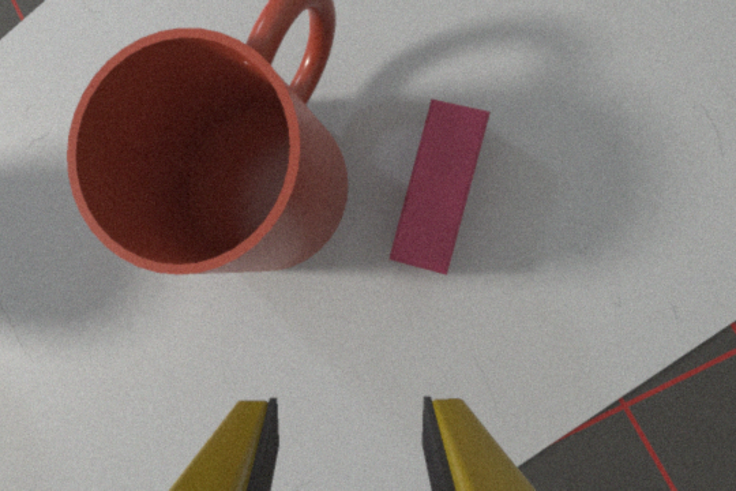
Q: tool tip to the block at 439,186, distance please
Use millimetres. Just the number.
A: 129
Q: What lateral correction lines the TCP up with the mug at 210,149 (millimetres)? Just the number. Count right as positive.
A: -61
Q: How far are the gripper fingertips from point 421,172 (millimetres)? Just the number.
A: 131
